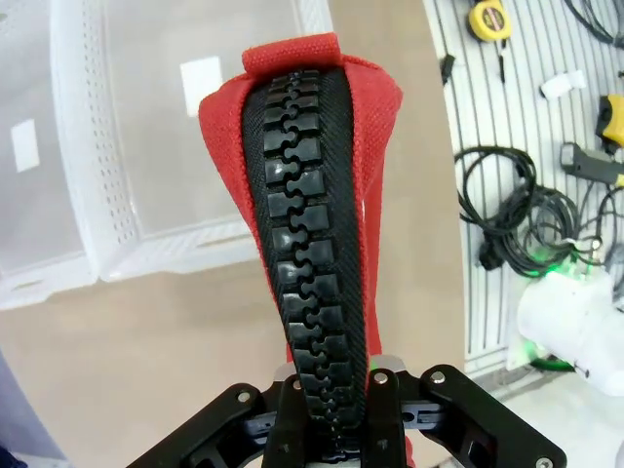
depth at point (326, 118): 7.7 centimeters
point (446, 233) → point (560, 231) length: 28.7 centimeters
3D distance between point (392, 96) and point (67, 192): 33.1 centimeters
distance from point (326, 118) to point (108, 358): 39.1 centimeters
farther of point (392, 96) and point (446, 233): point (446, 233)
range to point (147, 262): 24.7 centimeters
point (67, 192) observed depth: 29.1 centimeters
